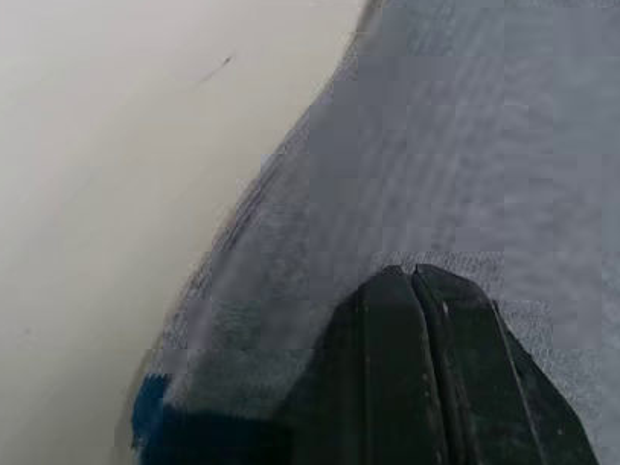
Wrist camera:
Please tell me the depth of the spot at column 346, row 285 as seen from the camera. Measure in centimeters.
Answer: 9.3 cm
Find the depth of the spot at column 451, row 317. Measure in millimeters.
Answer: 71 mm
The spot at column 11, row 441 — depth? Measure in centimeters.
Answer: 9.1 cm
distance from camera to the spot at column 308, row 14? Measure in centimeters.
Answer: 14.4 cm
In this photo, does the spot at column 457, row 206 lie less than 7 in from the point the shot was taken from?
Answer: yes
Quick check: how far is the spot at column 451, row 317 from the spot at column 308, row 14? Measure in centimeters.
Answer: 9.7 cm
